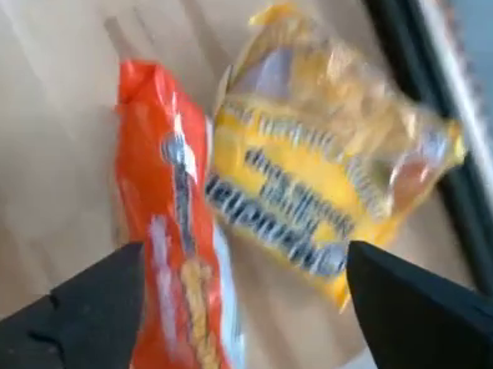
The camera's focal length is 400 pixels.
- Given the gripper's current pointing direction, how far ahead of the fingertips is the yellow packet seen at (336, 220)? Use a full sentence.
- Moving straight along its axis, the tool tip reaches the level of the yellow packet seen at (336, 220) after 0.094 metres.
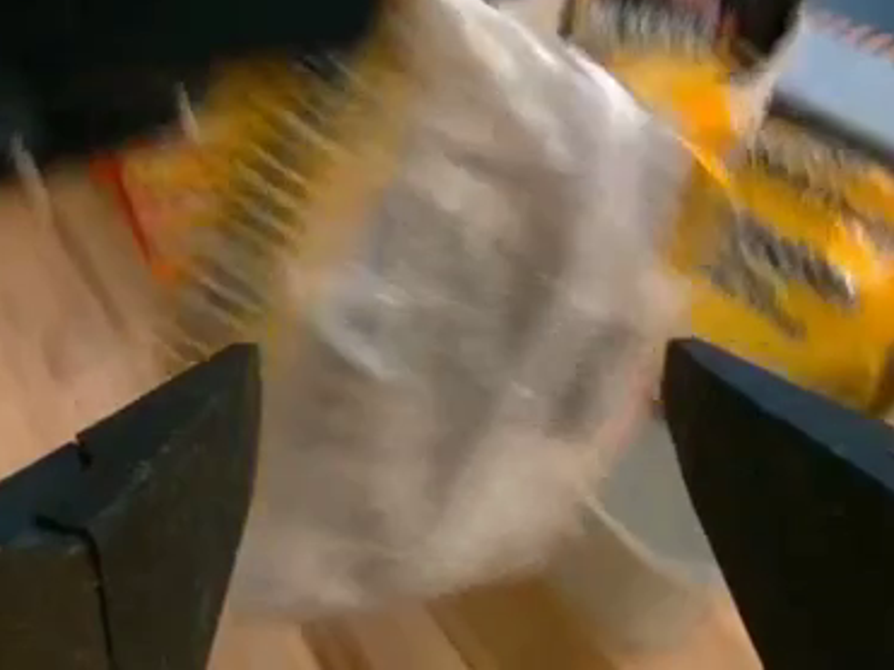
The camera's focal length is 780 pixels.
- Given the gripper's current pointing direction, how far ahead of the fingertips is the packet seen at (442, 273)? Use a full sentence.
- Moving straight along its axis, the tool tip reaches the level of the packet seen at (442, 273) after 0.026 metres.
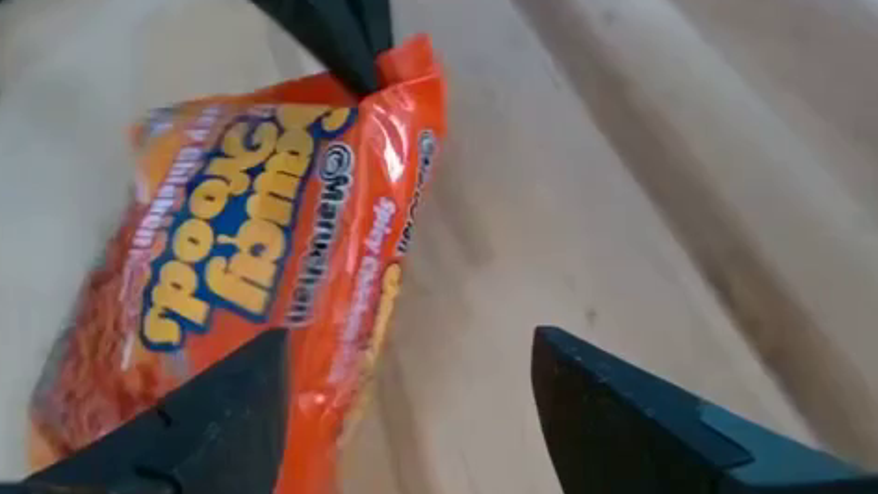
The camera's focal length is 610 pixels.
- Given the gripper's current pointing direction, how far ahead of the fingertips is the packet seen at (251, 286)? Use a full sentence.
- Moving straight along its axis, the tool tip reaches the level of the packet seen at (251, 286) after 0.049 metres.
